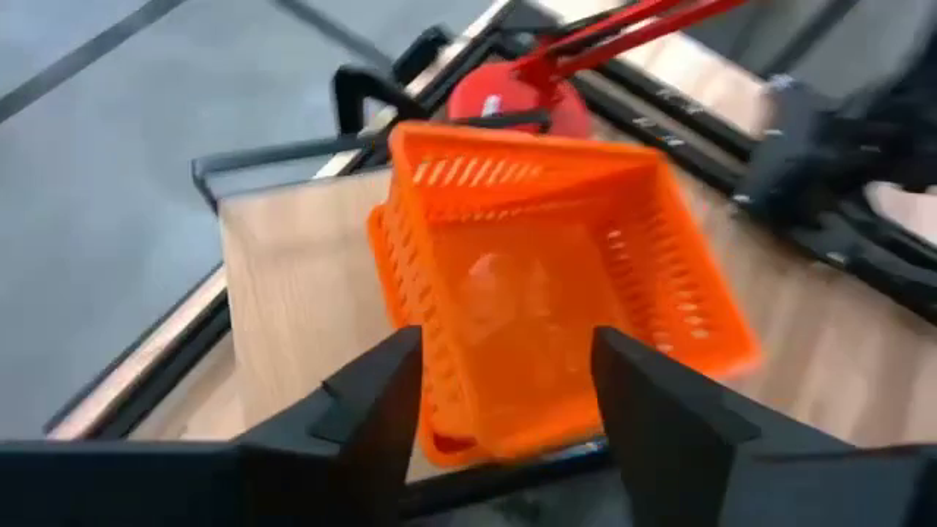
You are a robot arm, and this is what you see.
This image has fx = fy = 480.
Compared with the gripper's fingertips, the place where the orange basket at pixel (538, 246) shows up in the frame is higher.
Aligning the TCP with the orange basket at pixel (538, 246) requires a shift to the right.
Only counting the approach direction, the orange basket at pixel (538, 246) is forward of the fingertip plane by 7 inches.
